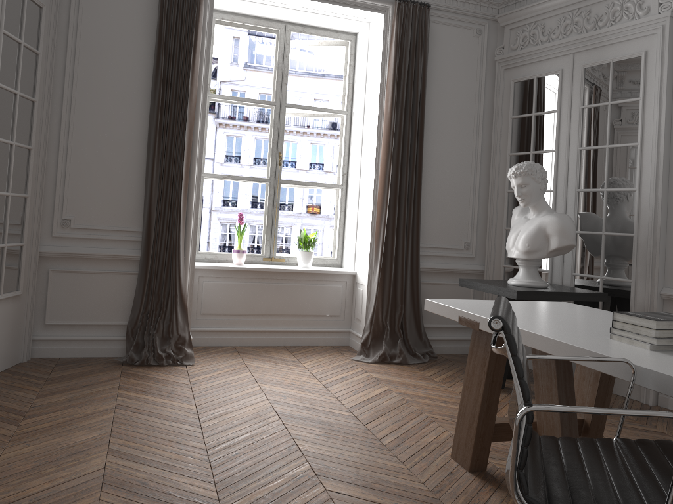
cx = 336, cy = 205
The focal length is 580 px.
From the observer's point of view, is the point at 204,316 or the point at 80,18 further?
the point at 204,316

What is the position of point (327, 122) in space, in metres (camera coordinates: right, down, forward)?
(-0.13, -1.22, 8.58)

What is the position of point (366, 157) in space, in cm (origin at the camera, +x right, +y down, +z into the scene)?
(27, -43, 532)

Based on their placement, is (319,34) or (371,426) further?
(319,34)

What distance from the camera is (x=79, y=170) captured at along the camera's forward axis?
437cm

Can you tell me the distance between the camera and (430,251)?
527cm

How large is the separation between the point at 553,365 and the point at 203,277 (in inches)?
124

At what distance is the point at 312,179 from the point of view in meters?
8.53

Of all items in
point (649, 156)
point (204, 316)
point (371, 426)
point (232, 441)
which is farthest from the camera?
point (204, 316)

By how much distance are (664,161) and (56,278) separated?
4.45 metres

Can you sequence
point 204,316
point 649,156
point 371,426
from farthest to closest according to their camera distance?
point 204,316 > point 649,156 > point 371,426

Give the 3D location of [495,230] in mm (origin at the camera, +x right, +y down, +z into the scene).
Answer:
(1447, 228, 5273)

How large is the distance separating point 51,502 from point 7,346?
2.05m

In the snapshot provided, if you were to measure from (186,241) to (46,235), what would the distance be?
3.30 feet

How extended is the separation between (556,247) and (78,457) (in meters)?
3.14

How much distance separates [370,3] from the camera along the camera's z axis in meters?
5.08

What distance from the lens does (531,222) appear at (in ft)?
13.8

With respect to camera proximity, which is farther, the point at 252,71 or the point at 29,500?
the point at 252,71

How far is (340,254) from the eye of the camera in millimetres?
5686

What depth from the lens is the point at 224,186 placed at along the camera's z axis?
821 centimetres

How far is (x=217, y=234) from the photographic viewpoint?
817 centimetres

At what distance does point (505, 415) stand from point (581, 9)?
10.6 feet

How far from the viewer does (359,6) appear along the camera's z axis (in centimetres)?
509
